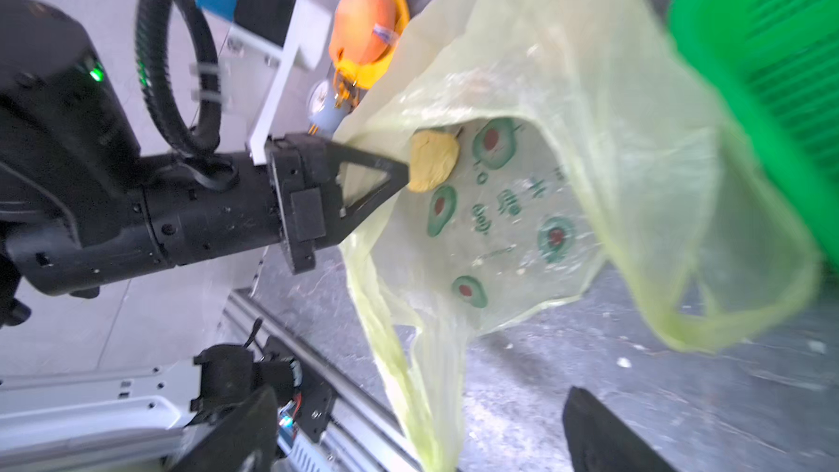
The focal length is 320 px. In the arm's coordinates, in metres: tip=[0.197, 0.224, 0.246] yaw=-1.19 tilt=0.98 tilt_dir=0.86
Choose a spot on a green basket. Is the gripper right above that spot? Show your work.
Green basket: pixel (784, 9)
Spot straight below the gripper: (583, 370)
Gap right in the picture: about 0.181 m
Gap up in the picture: about 0.234 m
Picture right, in the arm's axes = (cos(yaw), sin(yaw)) = (cos(-1.19), sin(-1.19)) = (0.372, -0.928)
Picture up, in the arm's axes = (-sin(yaw), cos(yaw)) = (0.928, 0.372)
Move = gap right * picture right + gap up * picture up = 0.181 * (0.372, -0.928) + 0.234 * (0.928, 0.372) = (0.284, -0.081) m
New position = tip + move = (0.197, 0.224) + (0.284, -0.081) = (0.481, 0.143) m
Length of the move = sqrt(0.284^2 + (-0.081)^2) = 0.295 m
Lined up (within 0.02 m)? 0.295 >= 0.02, so no
